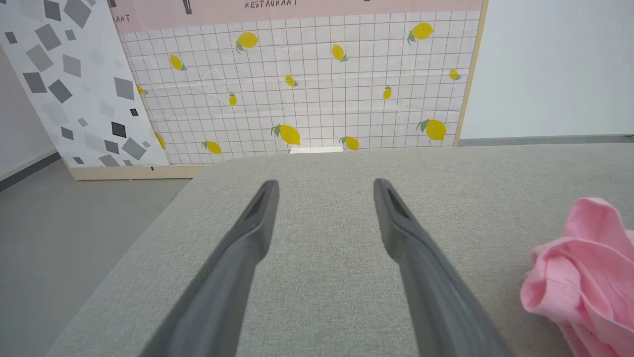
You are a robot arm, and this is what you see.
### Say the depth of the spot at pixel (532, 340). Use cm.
17.4 cm

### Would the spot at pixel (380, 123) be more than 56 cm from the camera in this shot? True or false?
True

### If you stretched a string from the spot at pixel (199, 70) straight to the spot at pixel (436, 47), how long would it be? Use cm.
79.2 cm

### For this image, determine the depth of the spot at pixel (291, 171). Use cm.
41.9 cm

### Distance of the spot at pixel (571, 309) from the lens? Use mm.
130 mm

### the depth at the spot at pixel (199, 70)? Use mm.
846 mm

